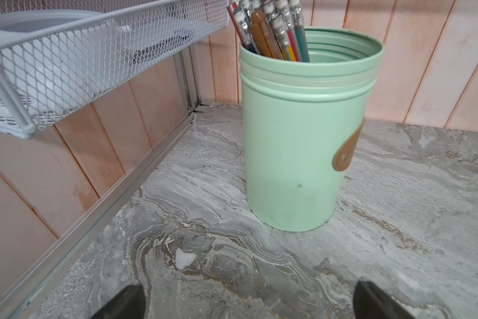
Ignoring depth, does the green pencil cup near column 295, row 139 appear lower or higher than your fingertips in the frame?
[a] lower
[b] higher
b
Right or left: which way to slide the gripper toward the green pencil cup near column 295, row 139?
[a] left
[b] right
b
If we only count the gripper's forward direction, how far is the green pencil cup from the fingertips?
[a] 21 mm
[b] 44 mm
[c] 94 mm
c
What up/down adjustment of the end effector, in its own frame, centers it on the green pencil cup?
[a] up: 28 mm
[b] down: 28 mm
a
